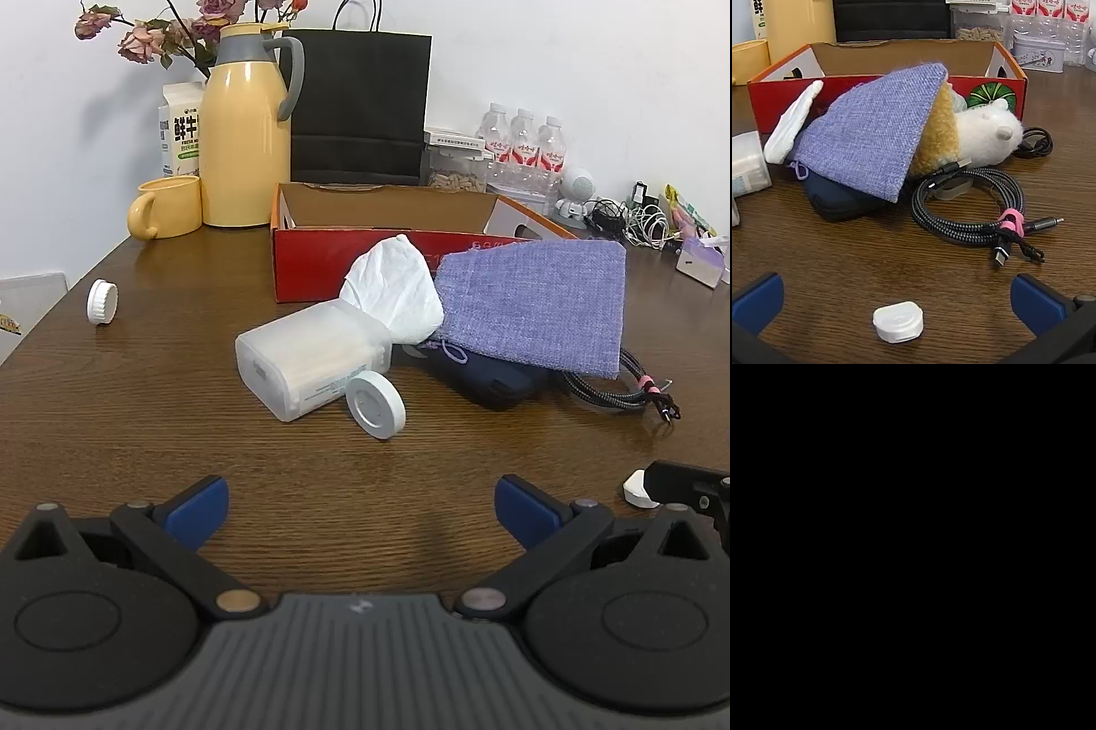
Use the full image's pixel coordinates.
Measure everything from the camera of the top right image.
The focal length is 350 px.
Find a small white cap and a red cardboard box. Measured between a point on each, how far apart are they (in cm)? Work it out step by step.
Small white cap: pixel (898, 321), depth ~ 18.4 cm
Red cardboard box: pixel (1001, 85), depth ~ 35.4 cm
Gap in the image plane ~ 21.8 cm
Depth gap = 35.4 - 18.4 = 17.0 cm
Straight-line distance = sqrt(gap in the image plane**2 + depth gap**2) = sqrt(21.8**2 + 17.0**2) = 27.6 cm
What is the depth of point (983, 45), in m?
0.54
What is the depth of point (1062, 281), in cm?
21.5
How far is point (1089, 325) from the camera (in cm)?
7.2
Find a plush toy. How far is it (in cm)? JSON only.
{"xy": [983, 137], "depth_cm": 29.0}
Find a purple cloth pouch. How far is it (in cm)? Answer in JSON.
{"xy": [869, 141], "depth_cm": 24.9}
